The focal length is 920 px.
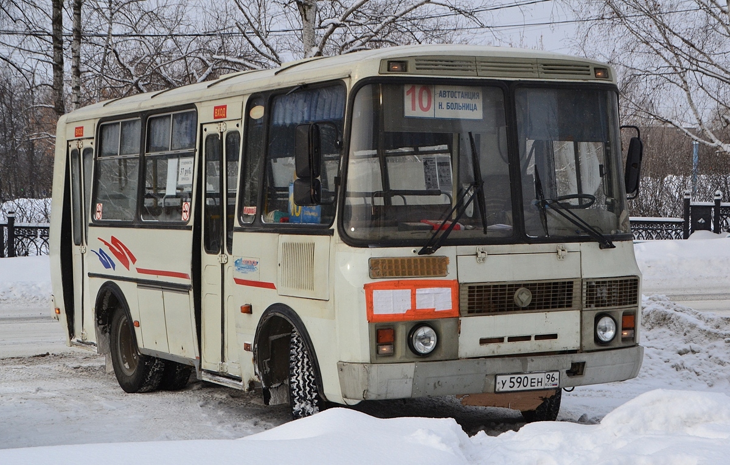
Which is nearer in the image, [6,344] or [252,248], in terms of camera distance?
[252,248]

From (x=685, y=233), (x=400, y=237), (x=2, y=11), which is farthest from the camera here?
(x=685, y=233)

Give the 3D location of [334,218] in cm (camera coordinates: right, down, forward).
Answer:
(-20, -9, 601)

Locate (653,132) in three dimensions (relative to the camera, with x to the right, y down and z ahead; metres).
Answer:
(12.05, -4.15, 38.28)

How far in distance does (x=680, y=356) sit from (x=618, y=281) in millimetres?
3521

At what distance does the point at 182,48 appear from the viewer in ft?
70.1

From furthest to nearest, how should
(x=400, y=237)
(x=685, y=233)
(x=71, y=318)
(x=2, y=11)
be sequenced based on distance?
1. (x=685, y=233)
2. (x=2, y=11)
3. (x=71, y=318)
4. (x=400, y=237)

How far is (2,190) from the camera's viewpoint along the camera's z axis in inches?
1672

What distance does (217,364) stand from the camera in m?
7.52

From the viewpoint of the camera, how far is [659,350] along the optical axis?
973 centimetres

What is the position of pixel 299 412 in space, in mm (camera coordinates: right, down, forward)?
(-462, 1270, 6480)

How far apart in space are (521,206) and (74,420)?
3.93 metres

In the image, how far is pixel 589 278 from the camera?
626cm

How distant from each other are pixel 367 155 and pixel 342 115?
36 cm

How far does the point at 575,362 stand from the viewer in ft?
20.3

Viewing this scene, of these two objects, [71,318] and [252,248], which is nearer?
[252,248]

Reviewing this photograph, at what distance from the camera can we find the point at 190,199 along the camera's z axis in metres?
7.85

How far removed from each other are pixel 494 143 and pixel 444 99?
1.50ft

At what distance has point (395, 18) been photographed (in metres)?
18.6

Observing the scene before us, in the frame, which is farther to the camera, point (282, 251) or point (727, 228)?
point (727, 228)

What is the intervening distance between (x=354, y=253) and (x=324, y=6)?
48.9ft

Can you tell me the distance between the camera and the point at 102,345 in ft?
30.7

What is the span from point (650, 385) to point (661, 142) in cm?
2760
